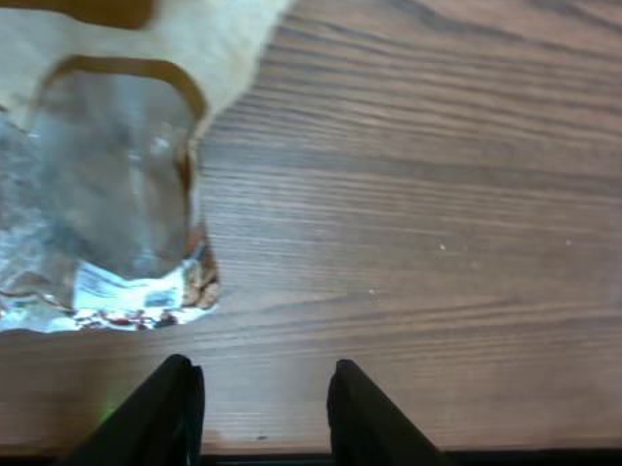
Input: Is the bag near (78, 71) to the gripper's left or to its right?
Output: left
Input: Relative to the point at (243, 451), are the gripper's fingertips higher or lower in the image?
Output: higher
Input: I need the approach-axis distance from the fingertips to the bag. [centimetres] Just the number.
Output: 6.7
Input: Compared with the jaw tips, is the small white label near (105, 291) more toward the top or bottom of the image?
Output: top
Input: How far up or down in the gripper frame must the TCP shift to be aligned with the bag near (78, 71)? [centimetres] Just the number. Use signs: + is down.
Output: -5.4
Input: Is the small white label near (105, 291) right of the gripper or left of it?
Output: left
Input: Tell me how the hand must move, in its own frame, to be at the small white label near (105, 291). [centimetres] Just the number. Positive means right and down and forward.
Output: [-6.7, 4.0, 8.9]
